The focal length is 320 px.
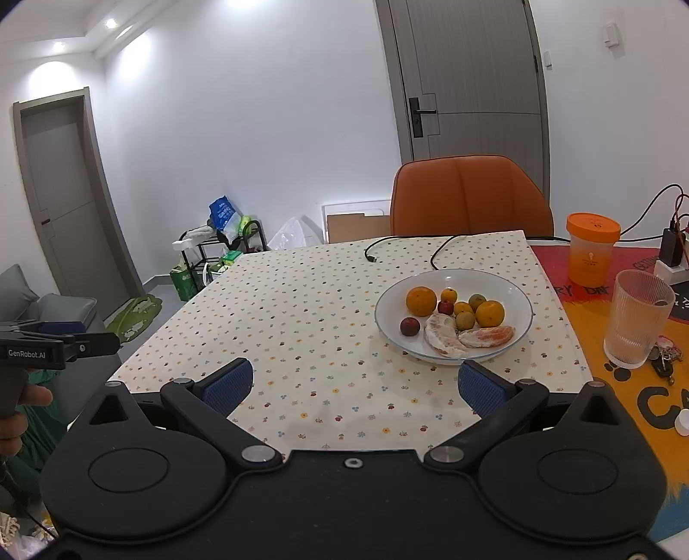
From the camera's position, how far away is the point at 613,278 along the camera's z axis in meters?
0.449

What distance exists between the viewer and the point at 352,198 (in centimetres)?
195.0

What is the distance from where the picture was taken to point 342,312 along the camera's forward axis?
503 mm

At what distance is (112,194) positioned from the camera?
2157mm

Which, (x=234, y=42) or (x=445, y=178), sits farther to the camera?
(x=234, y=42)

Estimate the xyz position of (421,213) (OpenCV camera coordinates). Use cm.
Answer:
(17.0, -17.7, 78.3)

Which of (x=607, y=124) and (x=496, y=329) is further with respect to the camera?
(x=607, y=124)

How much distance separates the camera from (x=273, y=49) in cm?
154.9

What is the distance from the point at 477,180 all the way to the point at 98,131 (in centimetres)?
294.8

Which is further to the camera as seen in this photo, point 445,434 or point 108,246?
point 108,246

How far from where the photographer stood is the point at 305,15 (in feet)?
4.627

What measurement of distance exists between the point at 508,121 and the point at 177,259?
8.856 ft

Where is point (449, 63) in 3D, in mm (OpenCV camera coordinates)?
(527, -1222, 1414)

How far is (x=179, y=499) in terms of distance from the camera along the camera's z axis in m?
0.038

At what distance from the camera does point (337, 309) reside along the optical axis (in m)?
0.513

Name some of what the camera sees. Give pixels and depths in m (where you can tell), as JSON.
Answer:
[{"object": "white bowl", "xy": [512, 297], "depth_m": 0.409}, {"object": "ribbed glass", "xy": [637, 318]}, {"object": "orange-lidded cup", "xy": [591, 250], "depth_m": 0.415}, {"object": "orange chair", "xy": [471, 196], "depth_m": 0.828}, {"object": "dotted tablecloth", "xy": [301, 310], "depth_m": 0.531}, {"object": "black cable", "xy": [371, 258]}]

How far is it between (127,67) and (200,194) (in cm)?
141.1

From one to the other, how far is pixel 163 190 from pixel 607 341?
2.766 m
